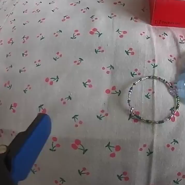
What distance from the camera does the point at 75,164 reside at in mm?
160

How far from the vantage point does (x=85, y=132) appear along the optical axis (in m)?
0.173

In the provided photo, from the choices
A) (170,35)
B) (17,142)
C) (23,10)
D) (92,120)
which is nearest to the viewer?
(17,142)

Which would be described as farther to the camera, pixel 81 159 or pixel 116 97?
pixel 116 97

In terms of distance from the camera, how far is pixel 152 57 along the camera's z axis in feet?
0.627

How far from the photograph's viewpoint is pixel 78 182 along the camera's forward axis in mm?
152

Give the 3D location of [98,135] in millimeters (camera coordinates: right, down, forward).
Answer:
(5, 46, 169)

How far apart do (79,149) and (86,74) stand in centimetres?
9.0

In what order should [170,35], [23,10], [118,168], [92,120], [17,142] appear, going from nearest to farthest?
1. [17,142]
2. [118,168]
3. [92,120]
4. [170,35]
5. [23,10]

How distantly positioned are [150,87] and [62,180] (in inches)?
5.83

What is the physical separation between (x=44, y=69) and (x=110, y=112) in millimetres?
107

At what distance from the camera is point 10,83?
21.9 cm

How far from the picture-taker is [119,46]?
0.667 ft

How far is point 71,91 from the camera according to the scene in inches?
7.69

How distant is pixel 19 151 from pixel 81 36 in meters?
0.183

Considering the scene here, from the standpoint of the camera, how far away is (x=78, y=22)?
9.02 inches

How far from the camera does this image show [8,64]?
233 millimetres

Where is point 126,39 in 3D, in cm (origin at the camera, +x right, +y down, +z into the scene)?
(4.5, -7.2, 20.5)

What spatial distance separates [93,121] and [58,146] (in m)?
0.050

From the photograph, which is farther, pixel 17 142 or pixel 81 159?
pixel 81 159

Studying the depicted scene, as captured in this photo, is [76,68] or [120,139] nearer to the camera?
[120,139]

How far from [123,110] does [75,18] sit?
16.2 centimetres

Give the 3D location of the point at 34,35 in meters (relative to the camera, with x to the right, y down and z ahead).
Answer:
(-0.098, -0.089, 0.240)
